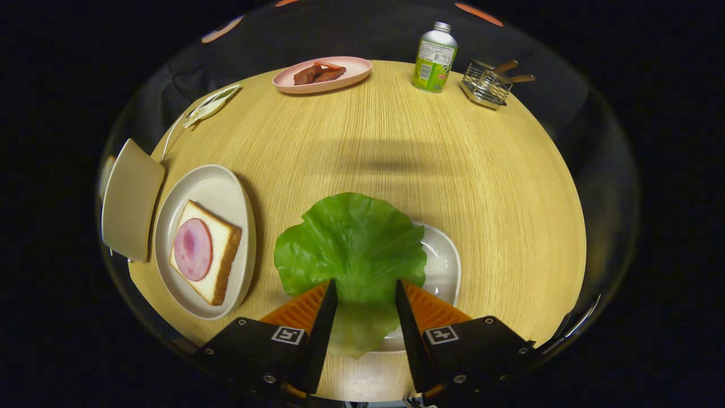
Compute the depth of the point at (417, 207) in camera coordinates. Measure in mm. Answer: 183mm.
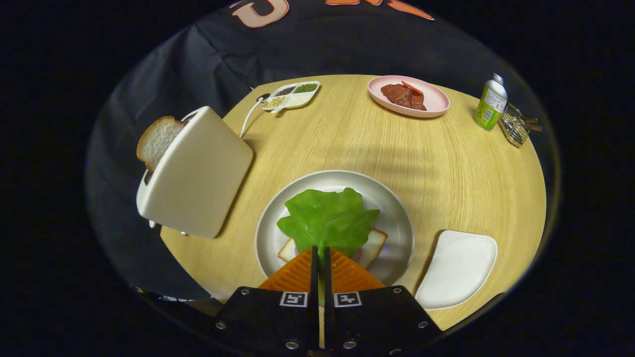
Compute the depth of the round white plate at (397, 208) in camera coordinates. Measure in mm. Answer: 185mm.
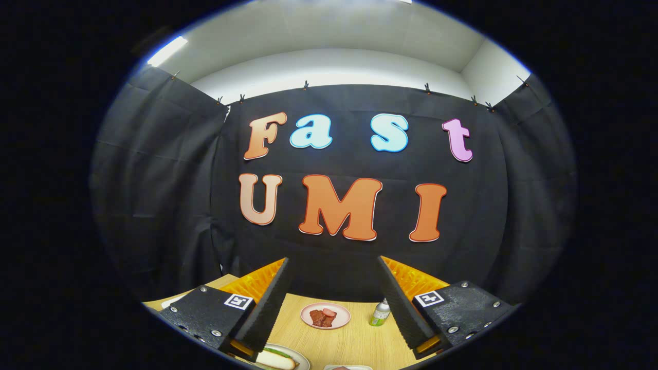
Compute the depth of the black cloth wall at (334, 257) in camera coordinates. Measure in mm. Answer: 744mm.
